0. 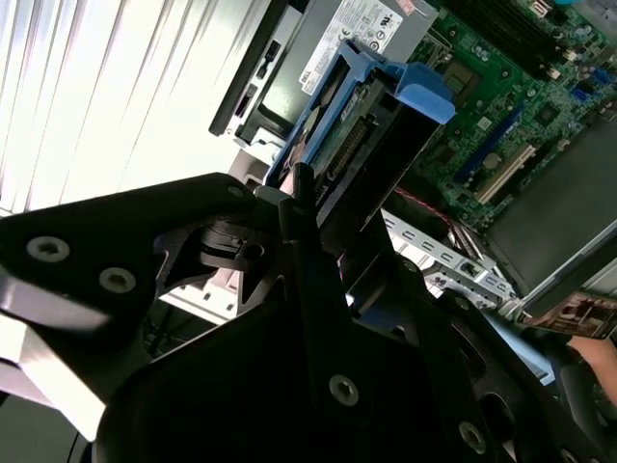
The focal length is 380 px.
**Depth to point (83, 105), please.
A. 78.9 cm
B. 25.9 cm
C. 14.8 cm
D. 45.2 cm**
D

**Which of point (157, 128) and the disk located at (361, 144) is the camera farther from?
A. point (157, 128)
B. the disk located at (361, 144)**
A

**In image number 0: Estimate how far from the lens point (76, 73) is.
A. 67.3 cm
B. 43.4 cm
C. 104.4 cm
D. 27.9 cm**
B

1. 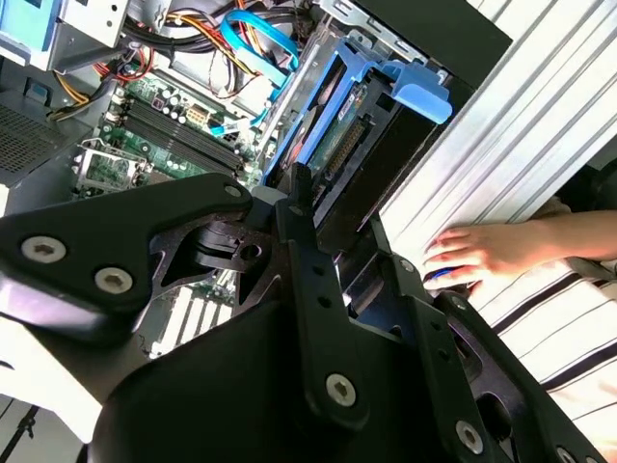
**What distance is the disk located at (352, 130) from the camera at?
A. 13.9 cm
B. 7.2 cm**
A

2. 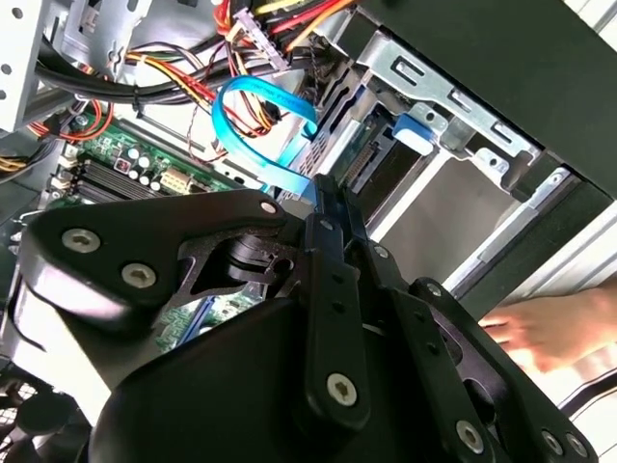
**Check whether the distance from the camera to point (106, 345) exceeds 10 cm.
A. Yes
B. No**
B

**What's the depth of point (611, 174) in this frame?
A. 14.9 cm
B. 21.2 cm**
A

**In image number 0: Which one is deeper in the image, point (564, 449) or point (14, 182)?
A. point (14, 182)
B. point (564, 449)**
A

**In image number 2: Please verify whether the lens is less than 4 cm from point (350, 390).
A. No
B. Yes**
A

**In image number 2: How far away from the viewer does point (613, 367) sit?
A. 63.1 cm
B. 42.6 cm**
B

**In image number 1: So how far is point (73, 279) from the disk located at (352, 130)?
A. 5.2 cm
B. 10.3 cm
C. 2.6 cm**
B

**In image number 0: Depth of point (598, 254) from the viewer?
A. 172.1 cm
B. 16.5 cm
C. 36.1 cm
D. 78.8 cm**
C

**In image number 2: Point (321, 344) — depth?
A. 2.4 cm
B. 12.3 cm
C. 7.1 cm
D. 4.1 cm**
C

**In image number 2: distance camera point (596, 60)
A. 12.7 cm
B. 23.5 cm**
A

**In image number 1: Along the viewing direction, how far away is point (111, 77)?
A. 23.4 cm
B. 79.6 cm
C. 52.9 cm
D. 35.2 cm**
D

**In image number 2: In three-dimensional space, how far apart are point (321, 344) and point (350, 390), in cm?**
1.0 cm.

